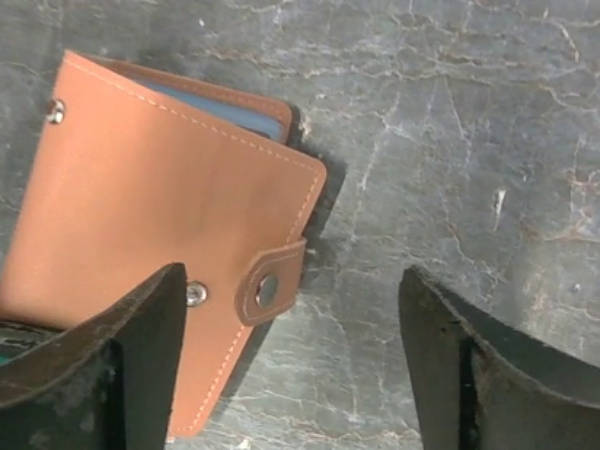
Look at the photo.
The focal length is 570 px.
Along the gripper's pointing direction, the card holder near (147, 181) lies ahead of the fingertips by 22 millimeters.
With respect to the fingers, the card holder near (147, 181) is located on the left.
